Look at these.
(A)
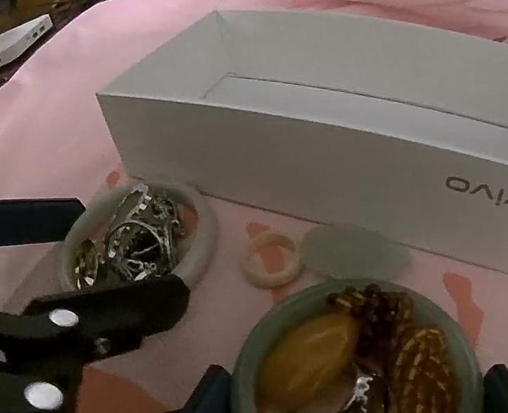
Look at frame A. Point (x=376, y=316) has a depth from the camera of 0.11 m.
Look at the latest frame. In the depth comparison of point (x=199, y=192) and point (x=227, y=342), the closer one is point (x=227, y=342).
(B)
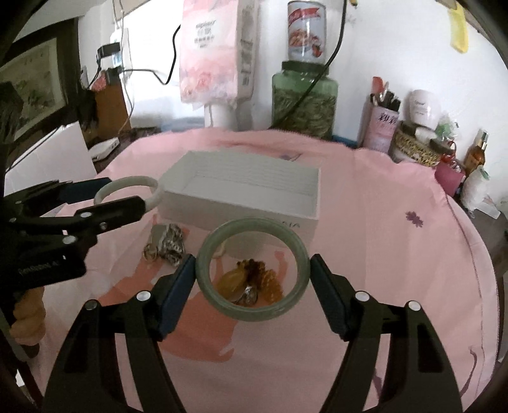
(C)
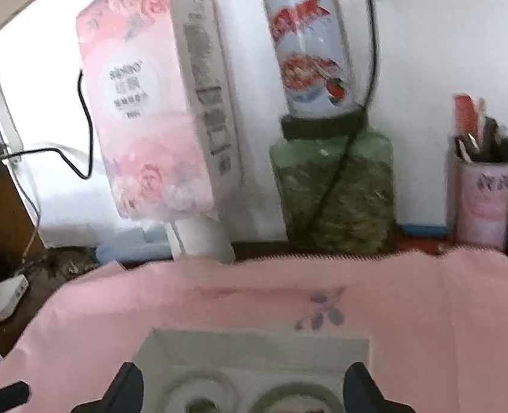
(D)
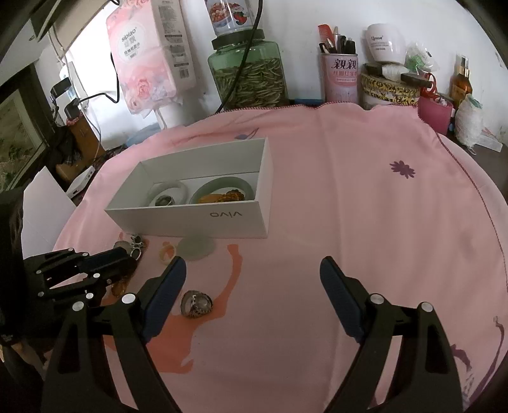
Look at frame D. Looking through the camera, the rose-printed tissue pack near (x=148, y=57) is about 0.22 m away.
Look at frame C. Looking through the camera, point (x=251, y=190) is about 0.46 m away.
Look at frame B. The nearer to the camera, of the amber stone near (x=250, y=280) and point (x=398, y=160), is the amber stone near (x=250, y=280).
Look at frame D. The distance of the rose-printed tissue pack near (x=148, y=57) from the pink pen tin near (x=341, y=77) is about 0.31 m.
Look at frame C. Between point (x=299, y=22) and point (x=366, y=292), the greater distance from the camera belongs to point (x=366, y=292).
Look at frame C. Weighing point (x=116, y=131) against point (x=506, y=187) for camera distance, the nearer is point (x=506, y=187).
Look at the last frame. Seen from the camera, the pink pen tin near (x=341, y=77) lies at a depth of 0.23 m.
